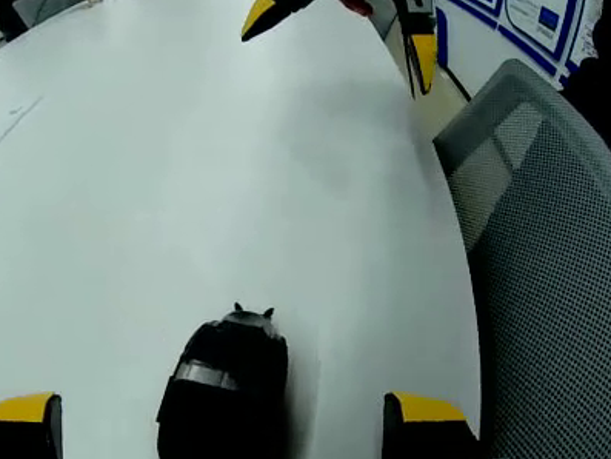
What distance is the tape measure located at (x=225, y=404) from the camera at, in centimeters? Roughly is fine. around 10cm
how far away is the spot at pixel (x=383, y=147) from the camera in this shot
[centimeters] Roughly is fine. around 35cm
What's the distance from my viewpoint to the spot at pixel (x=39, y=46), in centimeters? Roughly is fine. around 55cm
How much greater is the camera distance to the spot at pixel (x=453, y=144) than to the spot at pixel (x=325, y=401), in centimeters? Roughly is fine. around 17cm
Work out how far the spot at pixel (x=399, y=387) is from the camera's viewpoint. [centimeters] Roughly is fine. around 19cm
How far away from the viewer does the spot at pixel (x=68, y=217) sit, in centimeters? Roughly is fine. around 23cm
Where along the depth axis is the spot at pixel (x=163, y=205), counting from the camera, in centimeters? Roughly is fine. around 26cm
